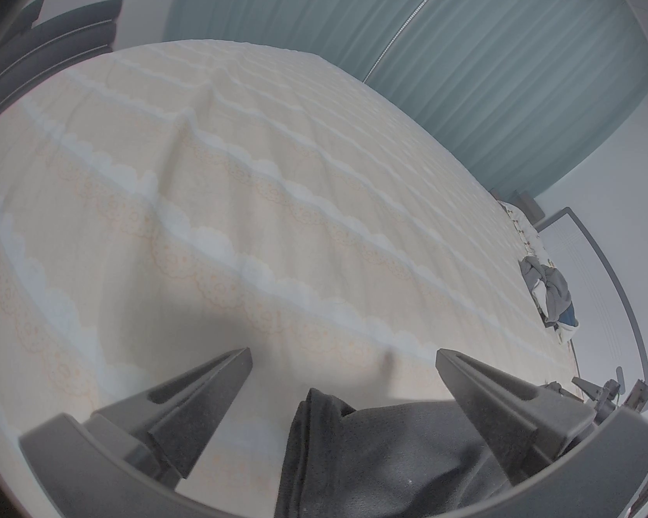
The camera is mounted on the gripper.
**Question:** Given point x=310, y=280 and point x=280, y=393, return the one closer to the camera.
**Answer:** point x=280, y=393

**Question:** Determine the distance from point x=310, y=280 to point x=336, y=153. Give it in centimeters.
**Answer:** 16.5

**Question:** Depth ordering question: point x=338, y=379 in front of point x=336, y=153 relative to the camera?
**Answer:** Yes.

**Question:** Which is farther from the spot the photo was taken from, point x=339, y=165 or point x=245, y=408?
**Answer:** point x=339, y=165

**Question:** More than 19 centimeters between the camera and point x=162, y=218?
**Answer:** No.

